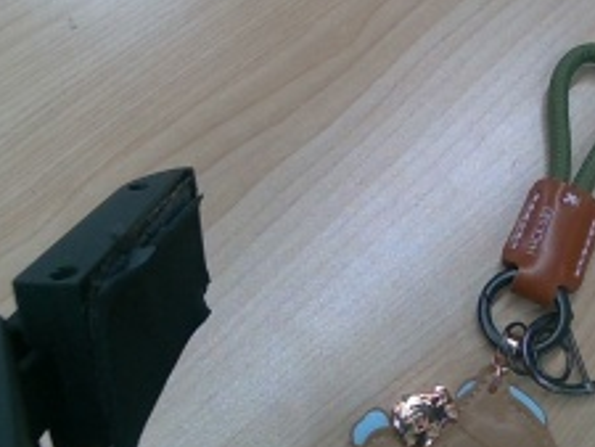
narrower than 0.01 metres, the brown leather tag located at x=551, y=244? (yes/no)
no

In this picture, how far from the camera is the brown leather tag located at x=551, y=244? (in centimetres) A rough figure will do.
around 18 centimetres

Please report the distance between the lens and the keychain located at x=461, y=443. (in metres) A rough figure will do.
around 0.16 metres

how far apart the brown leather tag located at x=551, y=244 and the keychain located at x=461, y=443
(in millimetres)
around 66 millimetres

